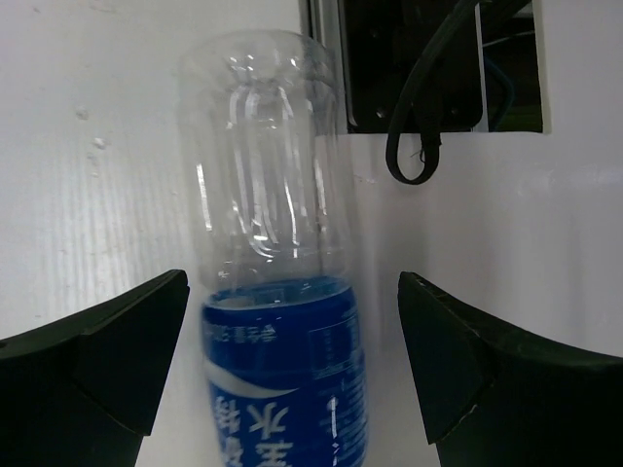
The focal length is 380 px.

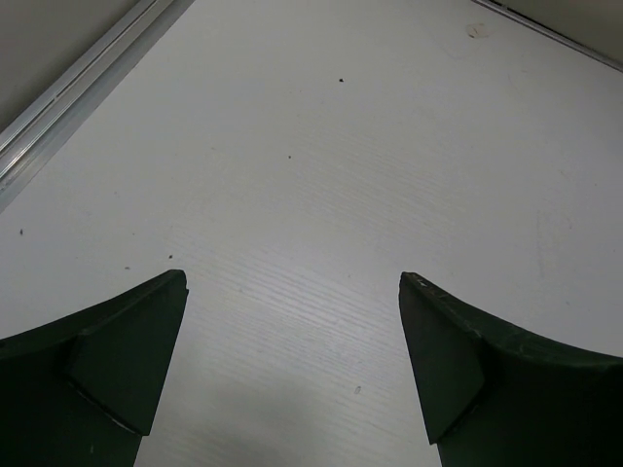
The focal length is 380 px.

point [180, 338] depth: 23.4 cm.
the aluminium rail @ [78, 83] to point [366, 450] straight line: 33.6 cm.
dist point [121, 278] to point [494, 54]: 43.2 cm.
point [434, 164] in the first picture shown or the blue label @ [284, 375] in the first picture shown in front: The blue label @ [284, 375] in the first picture shown.
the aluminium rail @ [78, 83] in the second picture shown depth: 29.6 cm.
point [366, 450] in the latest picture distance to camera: 22.9 cm.
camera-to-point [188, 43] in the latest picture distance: 33.1 cm.
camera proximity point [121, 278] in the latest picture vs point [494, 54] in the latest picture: Point [121, 278] in the latest picture.
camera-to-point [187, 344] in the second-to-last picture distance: 18.3 cm.
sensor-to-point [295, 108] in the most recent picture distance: 32.5 cm.
